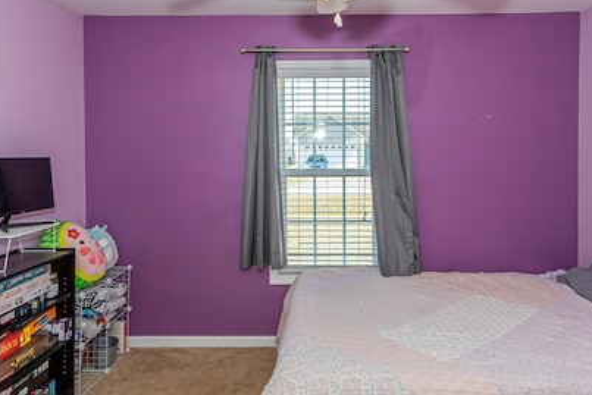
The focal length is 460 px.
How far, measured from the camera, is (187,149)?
139 inches

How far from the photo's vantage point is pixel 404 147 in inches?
129

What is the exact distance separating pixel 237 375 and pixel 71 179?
1799 mm

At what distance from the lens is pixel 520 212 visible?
134 inches

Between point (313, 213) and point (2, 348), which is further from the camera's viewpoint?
point (313, 213)

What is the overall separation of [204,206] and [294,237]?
726 millimetres

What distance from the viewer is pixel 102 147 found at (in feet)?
11.7

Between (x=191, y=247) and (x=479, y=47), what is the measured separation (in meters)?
2.62

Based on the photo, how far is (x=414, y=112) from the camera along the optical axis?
3362 millimetres

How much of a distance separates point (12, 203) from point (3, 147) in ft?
1.27

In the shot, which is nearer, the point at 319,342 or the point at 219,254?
the point at 319,342

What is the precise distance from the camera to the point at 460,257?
3481 millimetres

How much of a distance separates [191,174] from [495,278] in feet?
7.51

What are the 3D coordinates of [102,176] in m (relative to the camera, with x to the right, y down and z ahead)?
(-1.46, -0.17, 3.57)

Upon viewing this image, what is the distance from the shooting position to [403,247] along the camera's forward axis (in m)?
3.30

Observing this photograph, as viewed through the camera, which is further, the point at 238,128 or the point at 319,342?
the point at 238,128

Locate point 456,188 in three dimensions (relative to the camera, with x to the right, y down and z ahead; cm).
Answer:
(120, -7, 342)

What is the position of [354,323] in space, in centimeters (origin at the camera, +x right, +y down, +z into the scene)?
(30, 63, 240)

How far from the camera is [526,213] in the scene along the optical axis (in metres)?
3.39

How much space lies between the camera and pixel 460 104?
3344 mm

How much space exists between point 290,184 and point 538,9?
2.24m
